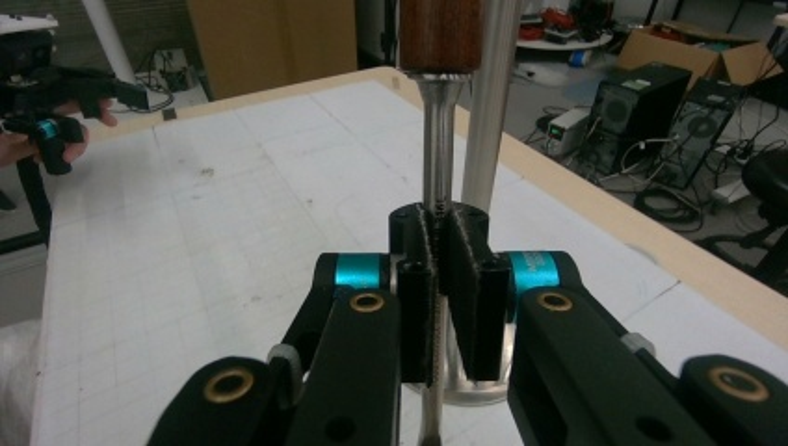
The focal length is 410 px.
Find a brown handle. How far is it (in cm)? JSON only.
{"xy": [439, 23], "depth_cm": 8.6}
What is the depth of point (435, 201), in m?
0.107
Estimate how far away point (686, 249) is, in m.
0.432
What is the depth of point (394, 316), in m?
0.064
